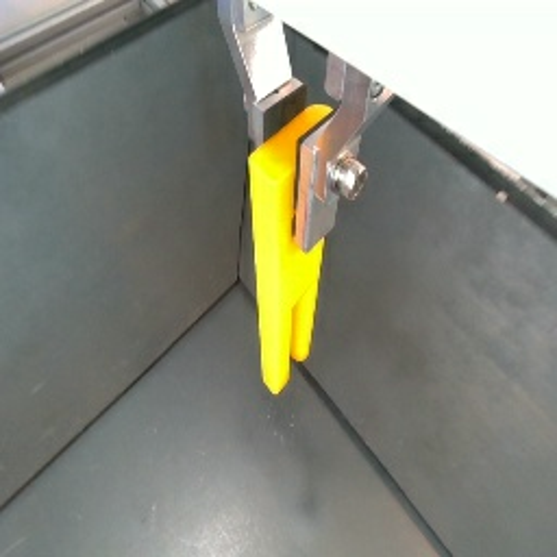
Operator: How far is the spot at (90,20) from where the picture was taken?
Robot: Estimated at 69.0 cm.
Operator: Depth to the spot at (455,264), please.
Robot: Depth: 28.4 cm.
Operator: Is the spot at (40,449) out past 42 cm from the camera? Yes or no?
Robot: no
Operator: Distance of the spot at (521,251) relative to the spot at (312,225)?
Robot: approx 21.9 cm
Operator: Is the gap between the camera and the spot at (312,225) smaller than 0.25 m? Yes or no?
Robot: yes
